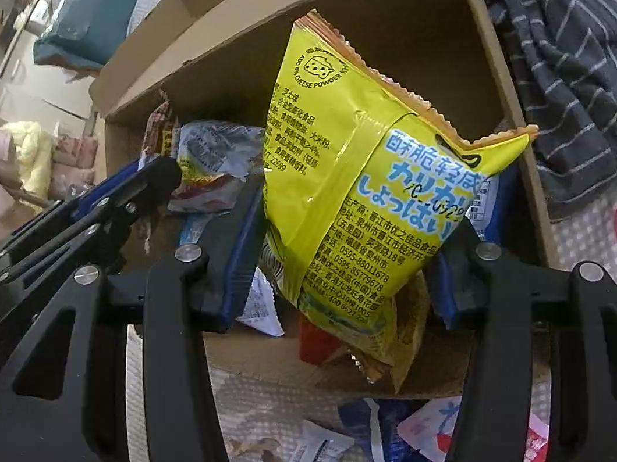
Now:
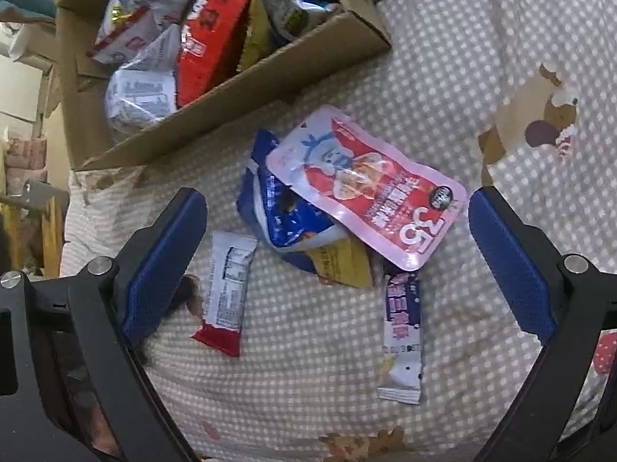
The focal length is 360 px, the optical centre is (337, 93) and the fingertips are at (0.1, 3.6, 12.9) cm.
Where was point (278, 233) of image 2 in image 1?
out of view
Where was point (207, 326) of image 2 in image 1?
out of view
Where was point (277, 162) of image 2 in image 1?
[410, 429]
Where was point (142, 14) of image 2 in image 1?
[225, 182]
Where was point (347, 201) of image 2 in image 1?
out of view
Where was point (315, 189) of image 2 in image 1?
[443, 451]
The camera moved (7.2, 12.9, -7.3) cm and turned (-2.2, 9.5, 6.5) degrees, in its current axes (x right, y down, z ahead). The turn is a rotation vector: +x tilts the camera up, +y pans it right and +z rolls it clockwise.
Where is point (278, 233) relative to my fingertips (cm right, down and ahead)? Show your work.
Same point in image 1: out of view, so can't triangulate
Estimated depth: about 18.9 cm
Right of the camera: about -3.3 cm
Down from the camera: about 7.8 cm
From the fingertips = (right, down, depth) - fingertips = (-3.3, 7.8, 18.9) - (0.1, 3.6, 12.9) = (-3.4, 4.2, 6.0) cm
Between the fingers? no
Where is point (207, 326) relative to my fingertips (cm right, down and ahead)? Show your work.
Same point in image 1: out of view, so can't triangulate
Estimated depth: about 22.3 cm
Right of the camera: about -10.1 cm
Down from the camera: about 18.1 cm
From the fingertips = (right, down, depth) - fingertips = (-10.1, 18.1, 22.3) - (0.1, 3.6, 12.9) = (-10.2, 14.5, 9.4) cm
Between the fingers? no
